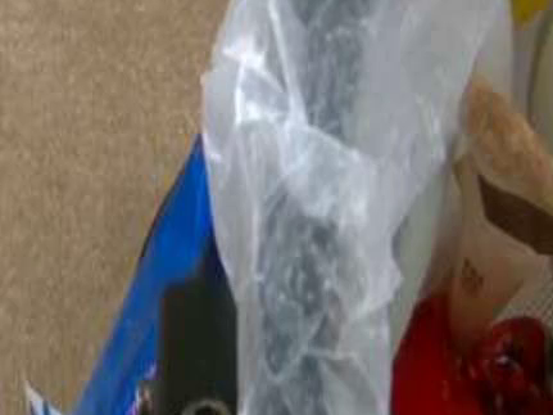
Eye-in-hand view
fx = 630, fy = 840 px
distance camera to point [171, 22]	51.4 cm
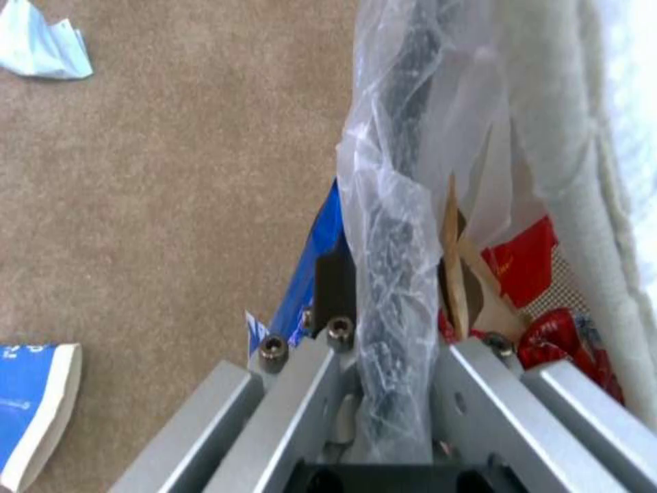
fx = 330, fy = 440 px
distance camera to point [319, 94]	58.7 cm
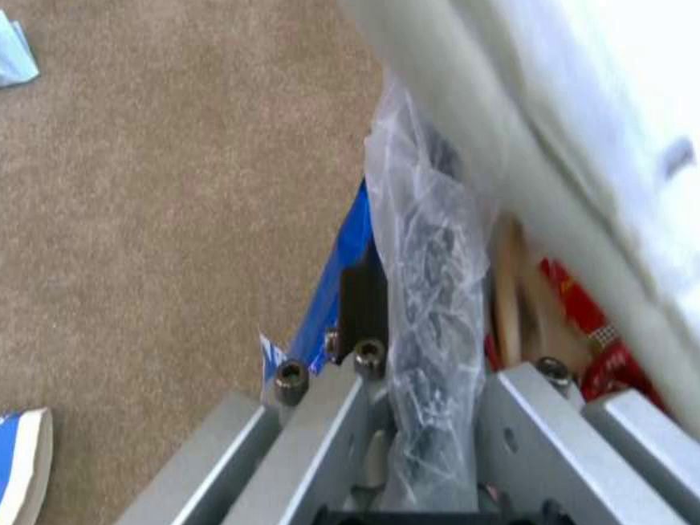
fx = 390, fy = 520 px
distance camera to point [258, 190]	49.8 cm
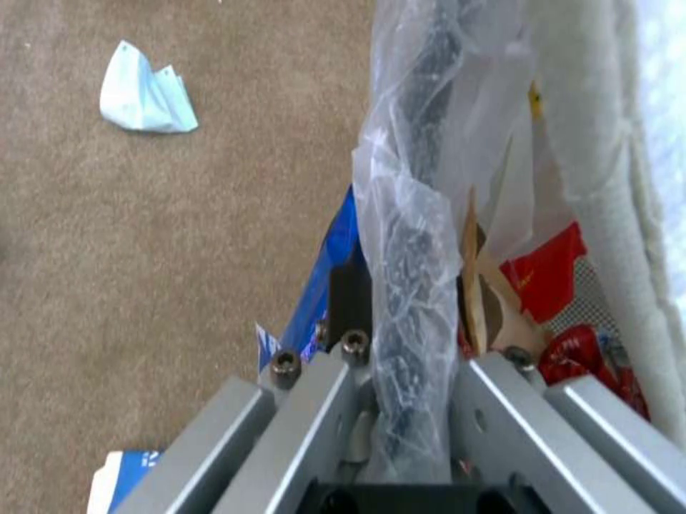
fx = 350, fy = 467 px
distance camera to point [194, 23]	59.1 cm
